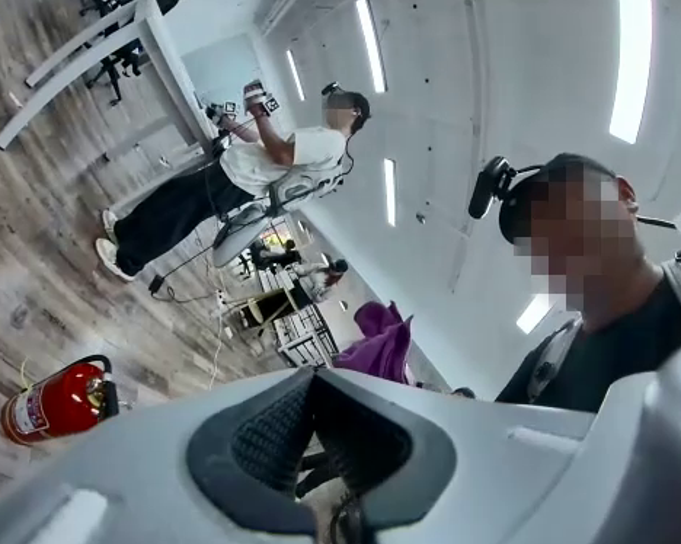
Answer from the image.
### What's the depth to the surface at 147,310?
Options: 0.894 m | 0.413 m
0.894 m

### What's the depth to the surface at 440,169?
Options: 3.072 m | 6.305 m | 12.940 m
3.072 m

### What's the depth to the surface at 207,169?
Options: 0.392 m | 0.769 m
0.769 m

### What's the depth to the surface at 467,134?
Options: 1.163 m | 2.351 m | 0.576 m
2.351 m

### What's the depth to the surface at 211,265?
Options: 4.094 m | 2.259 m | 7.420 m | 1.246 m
2.259 m

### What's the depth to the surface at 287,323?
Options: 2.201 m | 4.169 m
4.169 m

